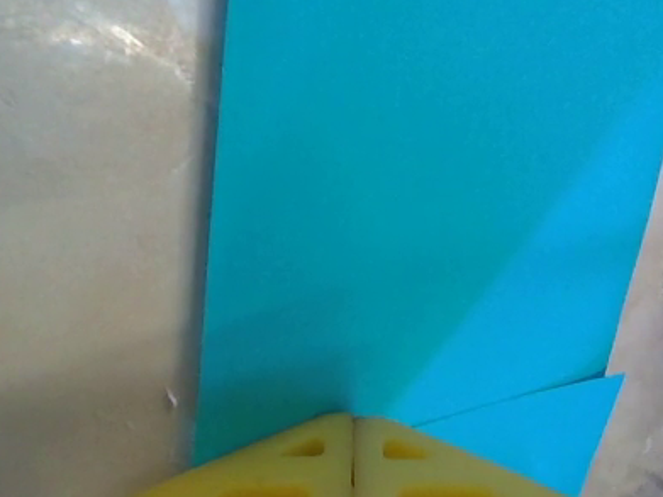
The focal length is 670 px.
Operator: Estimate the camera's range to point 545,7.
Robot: The depth is 0.097 m.
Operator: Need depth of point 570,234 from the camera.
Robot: 0.123 m or so.
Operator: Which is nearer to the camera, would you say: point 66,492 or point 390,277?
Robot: That's point 66,492.
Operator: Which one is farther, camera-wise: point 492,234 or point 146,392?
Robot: Point 492,234 is the more distant one.
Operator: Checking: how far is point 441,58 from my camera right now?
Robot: Roughly 0.086 m from the viewpoint.
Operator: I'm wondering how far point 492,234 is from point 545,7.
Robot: Close to 0.036 m.
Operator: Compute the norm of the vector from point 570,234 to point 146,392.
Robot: I get 0.084 m.
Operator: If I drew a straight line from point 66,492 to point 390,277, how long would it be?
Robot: My estimate is 0.047 m.
